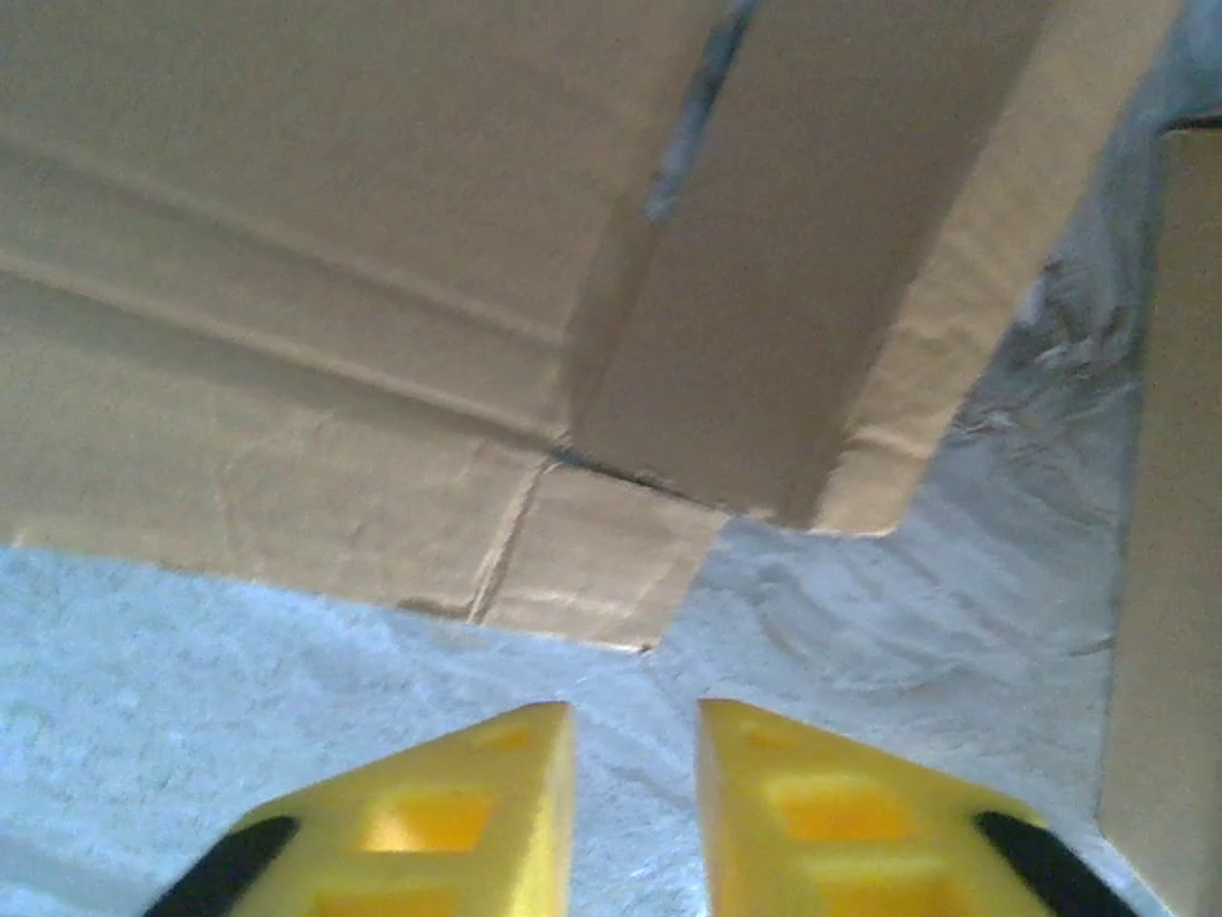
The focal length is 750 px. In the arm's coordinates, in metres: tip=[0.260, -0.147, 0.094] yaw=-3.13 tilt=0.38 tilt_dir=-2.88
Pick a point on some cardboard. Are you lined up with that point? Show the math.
Cardboard: at (888, 180)
Going straight down, the gripper lands at: (497, 502)
Error right in the image: about 0.093 m
Error up in the image: about 0.065 m
Image right, in the arm's axes = (cos(yaw), sin(yaw)) = (cos(-3.13), sin(-3.13)) = (-1.000, -0.012)
Image up, in the arm's axes = (-sin(yaw), cos(yaw)) = (0.012, -1.000)
Move = error right * image right + error up * image up = 0.093 * (-1.000, -0.012) + 0.065 * (0.012, -1.000) = (-0.092, -0.066) m
New position = tip + move = (0.260, -0.147) + (-0.092, -0.066) = (0.168, -0.213) m
Distance to move = sqrt((-0.092)^2 + (-0.066)^2) = 0.113 m
Lined up (within 0.02 m)? 0.113 >= 0.02, so no
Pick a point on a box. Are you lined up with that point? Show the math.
Box: at (354, 325)
Going straight down, the gripper lands at: (497, 502)
Error right in the image: about -0.026 m
Error up in the image: about 0.040 m
Image right, in the arm's axes = (cos(yaw), sin(yaw)) = (cos(-3.13), sin(-3.13)) = (-1.000, -0.012)
Image up, in the arm's axes = (-sin(yaw), cos(yaw)) = (0.012, -1.000)
Move = error right * image right + error up * image up = -0.026 * (-1.000, -0.012) + 0.040 * (0.012, -1.000) = (0.026, -0.040) m
New position = tip + move = (0.260, -0.147) + (0.026, -0.040) = (0.286, -0.187) m
Distance to move = sqrt(0.026^2 + (-0.040)^2) = 0.048 m
Lined up (within 0.02 m)? 0.048 >= 0.02, so no
